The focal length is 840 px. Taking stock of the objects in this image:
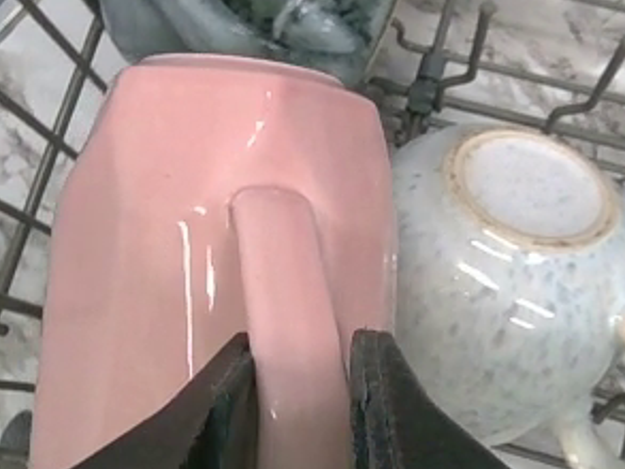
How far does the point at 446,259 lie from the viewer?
230 millimetres

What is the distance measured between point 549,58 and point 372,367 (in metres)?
0.284

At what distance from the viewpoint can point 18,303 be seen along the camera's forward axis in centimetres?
30.0

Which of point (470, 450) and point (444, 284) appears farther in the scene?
point (444, 284)

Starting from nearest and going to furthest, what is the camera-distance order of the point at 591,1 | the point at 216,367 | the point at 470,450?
the point at 470,450 < the point at 216,367 < the point at 591,1

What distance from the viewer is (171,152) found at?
6.62 inches

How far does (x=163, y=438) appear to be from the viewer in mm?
96

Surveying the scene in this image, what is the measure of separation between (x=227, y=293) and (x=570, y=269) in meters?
0.112

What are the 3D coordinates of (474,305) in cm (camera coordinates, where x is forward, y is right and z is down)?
(22.6, 4.4, 2.0)

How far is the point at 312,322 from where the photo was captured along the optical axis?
13.5 cm

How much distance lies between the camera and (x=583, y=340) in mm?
228

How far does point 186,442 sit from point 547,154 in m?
0.190

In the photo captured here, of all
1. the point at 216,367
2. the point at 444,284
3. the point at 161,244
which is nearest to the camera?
the point at 216,367

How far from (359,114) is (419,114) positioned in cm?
15.3

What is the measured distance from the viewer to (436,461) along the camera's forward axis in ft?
0.285

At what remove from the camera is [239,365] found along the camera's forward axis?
125 mm

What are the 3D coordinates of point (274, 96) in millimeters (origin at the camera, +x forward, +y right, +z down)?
(173, -8, -28)

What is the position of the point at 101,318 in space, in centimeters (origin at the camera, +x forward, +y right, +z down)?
(16.2, -4.0, 1.6)

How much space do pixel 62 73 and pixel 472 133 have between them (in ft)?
0.719

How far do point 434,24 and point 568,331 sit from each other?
0.198m

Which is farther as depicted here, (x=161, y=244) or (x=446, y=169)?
(x=446, y=169)

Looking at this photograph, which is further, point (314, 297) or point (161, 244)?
point (161, 244)

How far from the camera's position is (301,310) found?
0.137 metres
